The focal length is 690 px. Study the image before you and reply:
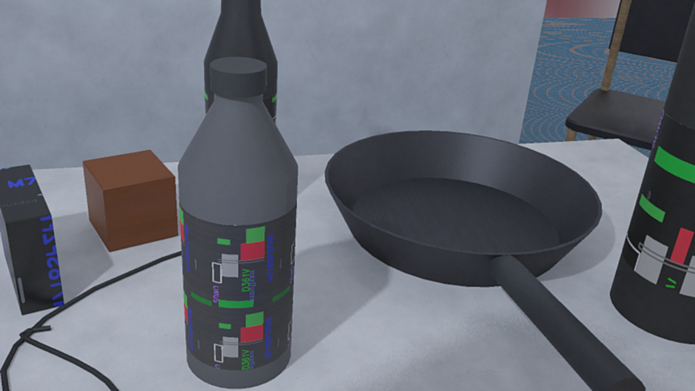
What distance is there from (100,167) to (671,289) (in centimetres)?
44.0

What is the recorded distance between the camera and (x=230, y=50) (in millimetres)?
538

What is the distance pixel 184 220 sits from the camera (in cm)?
38.8

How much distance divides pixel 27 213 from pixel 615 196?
54.7 cm

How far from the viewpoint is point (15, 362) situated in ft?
1.423

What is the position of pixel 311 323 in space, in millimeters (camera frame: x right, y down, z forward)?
(-25, 90, 490)

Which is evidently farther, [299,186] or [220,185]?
[299,186]

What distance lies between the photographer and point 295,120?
98.2 cm

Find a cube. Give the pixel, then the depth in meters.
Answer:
[131, 199], 0.542 meters

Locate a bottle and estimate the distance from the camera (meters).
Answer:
(238, 233), 0.376 meters

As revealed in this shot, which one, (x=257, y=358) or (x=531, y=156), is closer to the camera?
(x=257, y=358)

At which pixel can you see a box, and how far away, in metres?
[29,241], 0.454 metres

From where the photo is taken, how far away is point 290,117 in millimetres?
978

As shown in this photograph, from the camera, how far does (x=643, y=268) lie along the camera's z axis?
0.498m

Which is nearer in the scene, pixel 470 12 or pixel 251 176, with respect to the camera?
pixel 251 176

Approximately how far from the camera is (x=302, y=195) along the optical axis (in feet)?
2.177

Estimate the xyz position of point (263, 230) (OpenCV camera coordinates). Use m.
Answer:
(-0.046, 0.019, 0.381)

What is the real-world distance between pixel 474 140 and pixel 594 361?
373 millimetres

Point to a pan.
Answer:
(477, 216)

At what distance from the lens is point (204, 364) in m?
0.423

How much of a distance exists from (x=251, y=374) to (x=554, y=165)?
378 millimetres
